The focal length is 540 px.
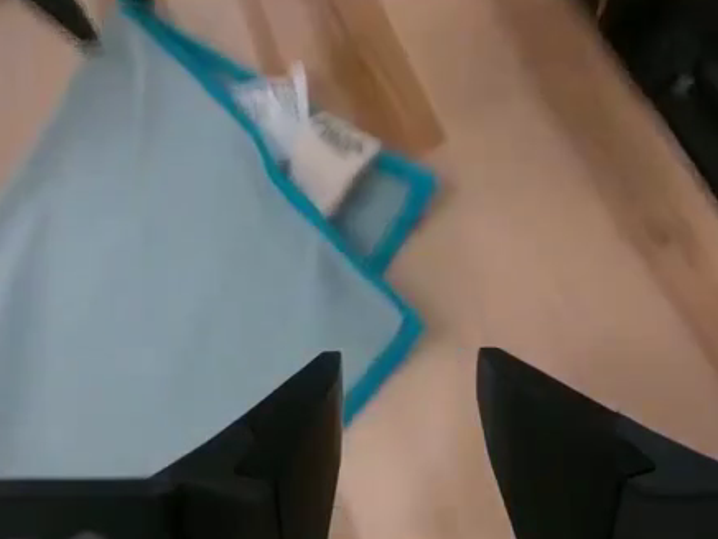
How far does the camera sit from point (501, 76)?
0.175 meters

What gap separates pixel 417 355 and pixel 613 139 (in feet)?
0.281

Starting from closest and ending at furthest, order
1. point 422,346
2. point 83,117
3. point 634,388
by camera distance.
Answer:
point 634,388, point 422,346, point 83,117

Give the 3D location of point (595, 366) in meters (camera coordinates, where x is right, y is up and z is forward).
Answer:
(0.064, -0.026, 0.143)

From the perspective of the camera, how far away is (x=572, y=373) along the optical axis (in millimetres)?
144

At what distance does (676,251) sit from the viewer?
0.465 ft

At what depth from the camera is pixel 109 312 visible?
0.219 m

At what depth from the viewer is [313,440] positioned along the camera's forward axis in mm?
74

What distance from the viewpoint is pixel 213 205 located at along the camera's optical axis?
0.211 meters

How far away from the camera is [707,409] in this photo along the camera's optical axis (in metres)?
0.130

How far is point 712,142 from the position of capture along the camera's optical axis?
0.472ft

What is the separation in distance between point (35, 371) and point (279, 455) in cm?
21.2

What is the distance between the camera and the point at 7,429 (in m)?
0.227

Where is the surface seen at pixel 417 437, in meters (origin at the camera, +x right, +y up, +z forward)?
(0.017, -0.050, 0.157)

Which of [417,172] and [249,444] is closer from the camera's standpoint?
[249,444]

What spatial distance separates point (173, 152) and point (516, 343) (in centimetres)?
16.1

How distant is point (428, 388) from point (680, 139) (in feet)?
0.327

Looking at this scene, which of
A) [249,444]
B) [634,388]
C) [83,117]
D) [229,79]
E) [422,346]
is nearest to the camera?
[249,444]

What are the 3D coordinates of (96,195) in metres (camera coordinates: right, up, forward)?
(-0.119, 0.033, 0.241)

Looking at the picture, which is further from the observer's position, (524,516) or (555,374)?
(555,374)

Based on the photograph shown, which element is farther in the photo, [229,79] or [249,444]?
[229,79]

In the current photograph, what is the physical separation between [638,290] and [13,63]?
329 mm
